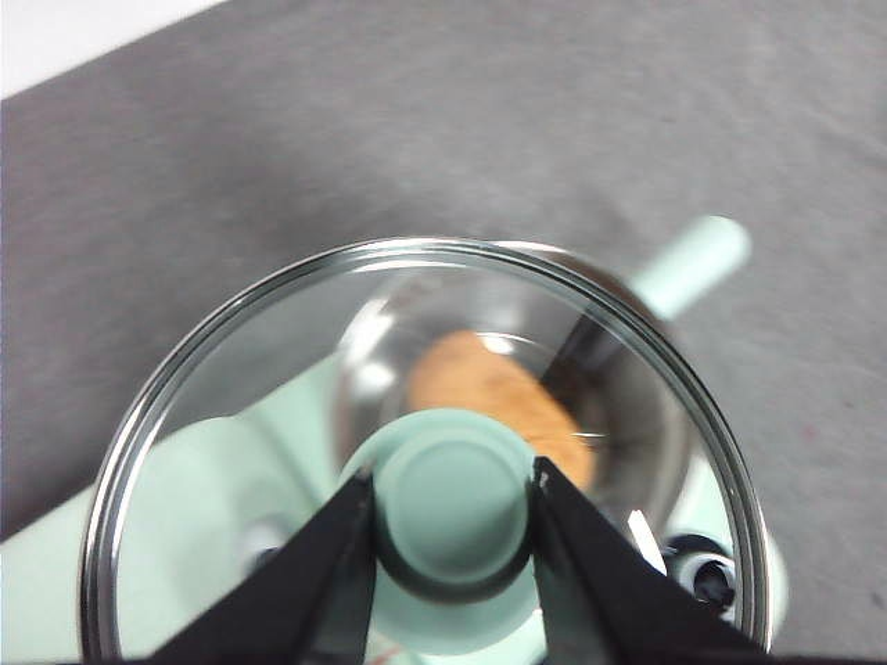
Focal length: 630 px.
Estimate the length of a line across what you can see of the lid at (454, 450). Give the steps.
Real size ~ 15.1 cm
Edges: (110, 450), (738, 450)
Apparent size = 738 - 110 = 628 px
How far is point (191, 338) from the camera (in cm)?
15.4
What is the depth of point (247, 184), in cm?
44.4
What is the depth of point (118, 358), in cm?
39.4
